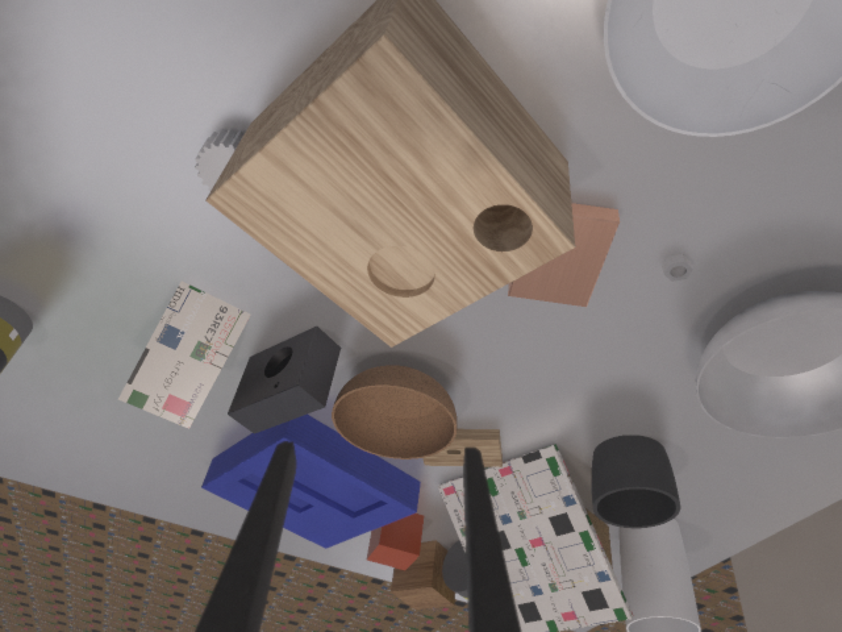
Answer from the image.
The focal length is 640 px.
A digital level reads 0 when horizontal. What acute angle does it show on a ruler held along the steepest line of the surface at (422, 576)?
90 degrees
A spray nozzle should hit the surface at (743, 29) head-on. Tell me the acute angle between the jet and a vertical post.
0 degrees
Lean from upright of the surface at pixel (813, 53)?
47 degrees
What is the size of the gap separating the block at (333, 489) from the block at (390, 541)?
1 cm
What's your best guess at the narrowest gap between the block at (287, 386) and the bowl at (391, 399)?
1 cm
